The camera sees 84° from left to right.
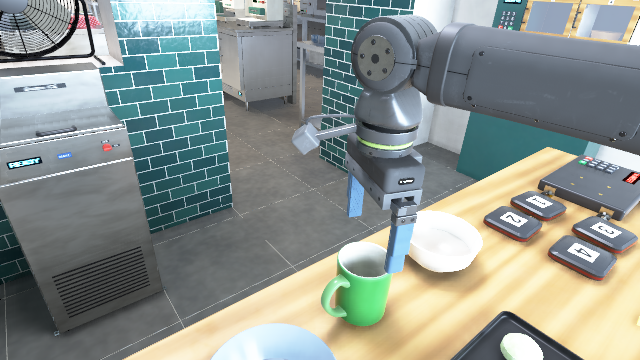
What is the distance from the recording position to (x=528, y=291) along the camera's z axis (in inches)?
23.29

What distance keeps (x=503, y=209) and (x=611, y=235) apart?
0.645 feet

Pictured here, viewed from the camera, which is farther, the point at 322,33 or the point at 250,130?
the point at 322,33

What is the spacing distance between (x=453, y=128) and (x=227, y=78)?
2594 millimetres

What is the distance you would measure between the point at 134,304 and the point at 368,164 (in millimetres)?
1663

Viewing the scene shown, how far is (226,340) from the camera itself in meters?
0.49

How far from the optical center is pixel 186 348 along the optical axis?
1.555 ft

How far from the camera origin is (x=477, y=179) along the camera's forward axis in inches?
114.14

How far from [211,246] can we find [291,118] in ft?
7.58

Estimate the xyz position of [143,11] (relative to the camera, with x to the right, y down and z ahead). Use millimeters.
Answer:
(-813, -776, 1645)

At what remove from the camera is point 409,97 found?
0.37 meters

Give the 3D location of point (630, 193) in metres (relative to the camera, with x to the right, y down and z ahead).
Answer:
(0.734, 0.032, 0.845)

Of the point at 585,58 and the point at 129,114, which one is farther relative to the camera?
the point at 129,114

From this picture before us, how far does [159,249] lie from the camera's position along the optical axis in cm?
199.9

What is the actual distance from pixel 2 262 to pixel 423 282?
2.02m

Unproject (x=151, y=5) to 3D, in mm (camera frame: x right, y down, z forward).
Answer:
(-781, -808, 1655)

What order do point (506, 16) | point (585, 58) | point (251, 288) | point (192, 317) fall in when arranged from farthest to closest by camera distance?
point (506, 16), point (251, 288), point (192, 317), point (585, 58)

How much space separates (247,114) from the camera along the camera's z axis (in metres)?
4.12

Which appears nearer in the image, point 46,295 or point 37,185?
point 37,185

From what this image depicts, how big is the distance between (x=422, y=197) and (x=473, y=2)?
5.439 ft

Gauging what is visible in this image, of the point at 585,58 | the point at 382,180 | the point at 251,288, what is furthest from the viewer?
the point at 251,288

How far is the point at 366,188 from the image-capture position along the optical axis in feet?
1.36

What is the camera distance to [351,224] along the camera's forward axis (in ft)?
7.50
